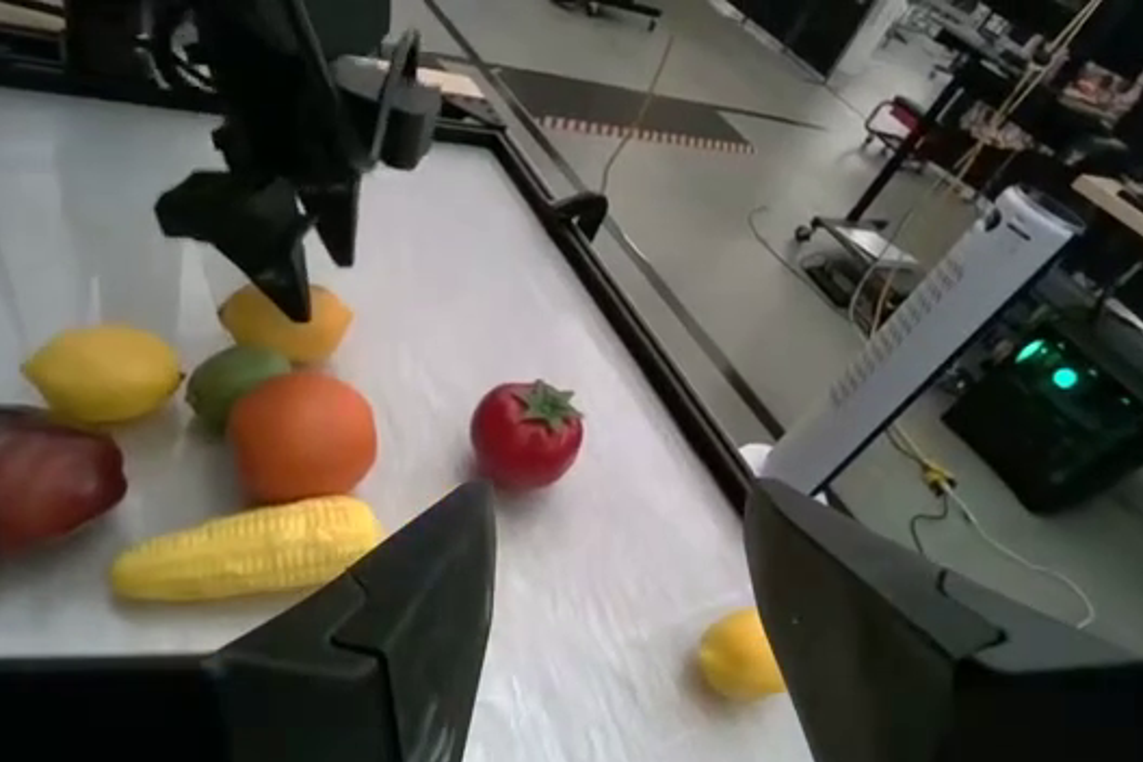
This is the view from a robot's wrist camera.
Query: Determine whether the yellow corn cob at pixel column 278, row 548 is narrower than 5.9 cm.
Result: yes
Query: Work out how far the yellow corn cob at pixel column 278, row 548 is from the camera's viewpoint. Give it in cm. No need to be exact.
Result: 33 cm
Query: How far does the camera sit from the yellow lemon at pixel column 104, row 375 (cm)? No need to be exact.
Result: 35 cm
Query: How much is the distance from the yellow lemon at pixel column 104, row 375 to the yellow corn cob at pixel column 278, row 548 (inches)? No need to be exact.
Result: 5 in
